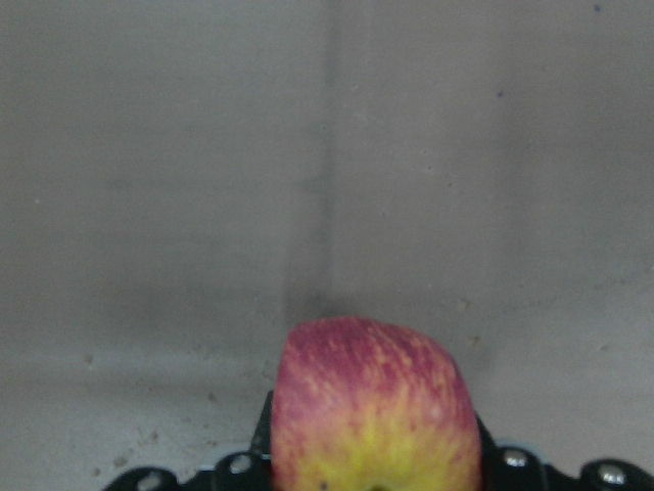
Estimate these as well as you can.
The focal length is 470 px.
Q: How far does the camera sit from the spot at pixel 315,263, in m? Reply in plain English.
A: The distance from the camera to the spot at pixel 315,263 is 0.191 m.
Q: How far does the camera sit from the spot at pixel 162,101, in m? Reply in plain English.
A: The distance from the camera to the spot at pixel 162,101 is 0.189 m.
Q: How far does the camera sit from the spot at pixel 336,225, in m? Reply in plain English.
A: The distance from the camera to the spot at pixel 336,225 is 0.191 m.
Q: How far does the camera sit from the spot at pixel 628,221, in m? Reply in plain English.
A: The distance from the camera to the spot at pixel 628,221 is 0.192 m.
